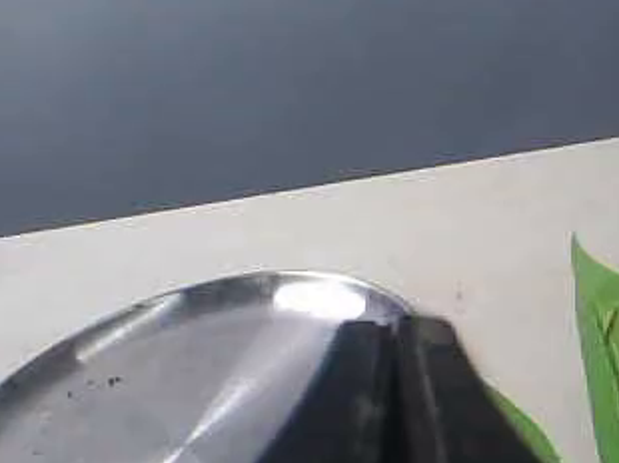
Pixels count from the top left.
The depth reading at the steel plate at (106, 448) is 49 centimeters.
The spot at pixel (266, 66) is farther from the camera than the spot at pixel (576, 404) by 55 centimeters.
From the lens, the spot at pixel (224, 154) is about 104 centimeters away.
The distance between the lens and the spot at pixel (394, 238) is 59 centimeters.
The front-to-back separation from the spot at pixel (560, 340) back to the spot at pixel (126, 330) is 11 centimeters.
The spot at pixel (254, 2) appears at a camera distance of 94 centimeters.
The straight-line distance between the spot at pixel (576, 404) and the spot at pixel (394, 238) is 19 centimeters.
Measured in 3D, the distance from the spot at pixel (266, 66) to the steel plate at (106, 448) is 55 centimeters.
